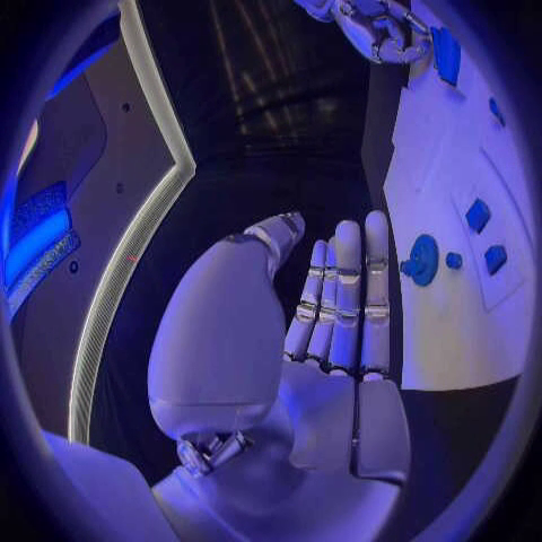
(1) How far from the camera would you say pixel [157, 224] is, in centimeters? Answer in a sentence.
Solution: Pixel [157, 224] sits 120.5cm from the camera.
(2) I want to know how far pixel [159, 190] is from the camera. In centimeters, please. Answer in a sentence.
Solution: Pixel [159, 190] appears at a camera distance of 121.3cm.
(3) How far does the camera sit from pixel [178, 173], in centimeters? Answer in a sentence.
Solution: Pixel [178, 173] sits 135.3cm from the camera.
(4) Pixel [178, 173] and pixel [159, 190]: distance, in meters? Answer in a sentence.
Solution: The distance from pixel [178, 173] to pixel [159, 190] is 0.272m.
